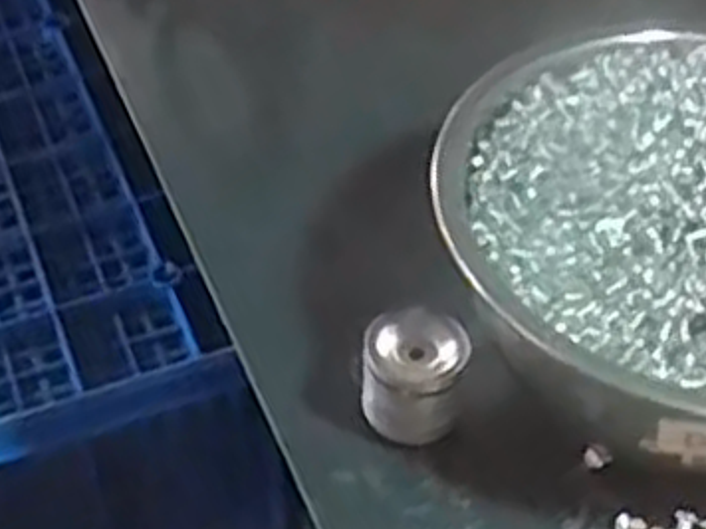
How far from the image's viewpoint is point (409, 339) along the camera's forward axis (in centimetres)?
43.1

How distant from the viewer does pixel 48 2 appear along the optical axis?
963 millimetres

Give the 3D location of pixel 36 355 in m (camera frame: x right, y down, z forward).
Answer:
(-0.180, 0.052, 0.703)

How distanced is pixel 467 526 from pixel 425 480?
0.069 ft

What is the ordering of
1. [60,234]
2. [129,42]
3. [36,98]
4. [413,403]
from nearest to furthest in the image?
[413,403]
[129,42]
[60,234]
[36,98]

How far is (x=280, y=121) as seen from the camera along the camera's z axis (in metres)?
0.574

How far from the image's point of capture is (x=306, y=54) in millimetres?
600

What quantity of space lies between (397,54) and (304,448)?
0.223m

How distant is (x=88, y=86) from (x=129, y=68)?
32.7 cm

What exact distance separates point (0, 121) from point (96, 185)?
0.373 feet

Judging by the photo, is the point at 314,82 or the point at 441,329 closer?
the point at 441,329

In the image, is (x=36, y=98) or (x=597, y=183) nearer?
(x=597, y=183)

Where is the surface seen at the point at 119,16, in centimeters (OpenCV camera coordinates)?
(-11.2, -11.9, 59.5)

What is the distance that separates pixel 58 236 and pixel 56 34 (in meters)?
0.212

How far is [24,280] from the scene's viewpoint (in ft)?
2.464

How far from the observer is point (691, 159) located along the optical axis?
0.450 m

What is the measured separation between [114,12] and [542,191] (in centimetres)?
25.4

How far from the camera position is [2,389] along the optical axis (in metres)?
0.696

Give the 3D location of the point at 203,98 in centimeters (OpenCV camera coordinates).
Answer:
(-6.9, -7.7, 57.7)

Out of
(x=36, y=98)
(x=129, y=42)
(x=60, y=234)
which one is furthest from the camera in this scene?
(x=36, y=98)

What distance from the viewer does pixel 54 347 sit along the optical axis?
27.75 inches

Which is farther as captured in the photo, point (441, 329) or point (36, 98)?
point (36, 98)

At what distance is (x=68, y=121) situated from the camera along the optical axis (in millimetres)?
861
